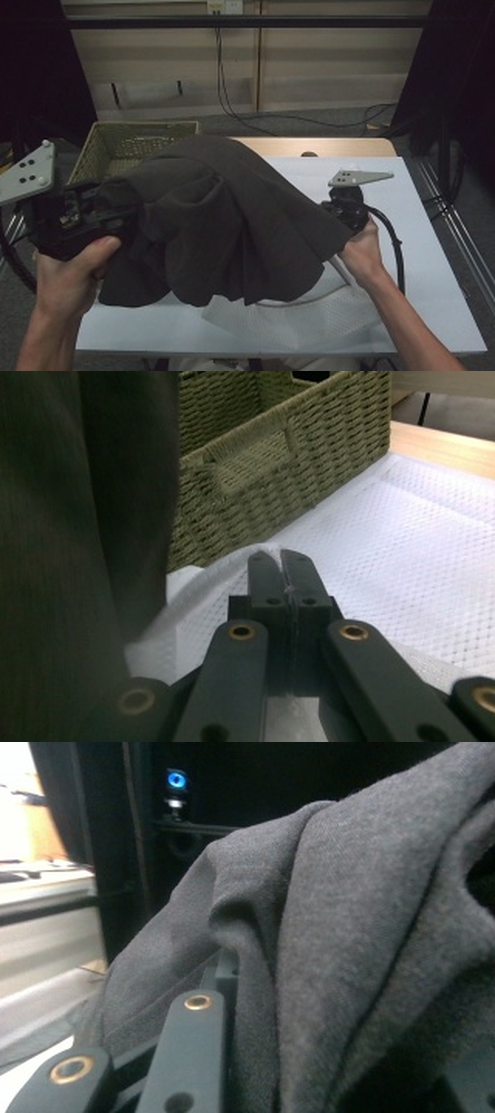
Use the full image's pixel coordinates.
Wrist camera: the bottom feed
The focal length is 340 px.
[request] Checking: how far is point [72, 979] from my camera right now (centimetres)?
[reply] 176.5cm
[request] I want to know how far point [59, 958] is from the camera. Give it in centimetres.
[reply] 170.8cm
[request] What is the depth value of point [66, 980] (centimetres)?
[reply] 174.1cm
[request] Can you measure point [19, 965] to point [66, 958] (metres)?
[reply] 0.237m
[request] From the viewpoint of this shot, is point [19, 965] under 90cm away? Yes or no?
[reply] no
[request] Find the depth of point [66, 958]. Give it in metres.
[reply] 1.747m
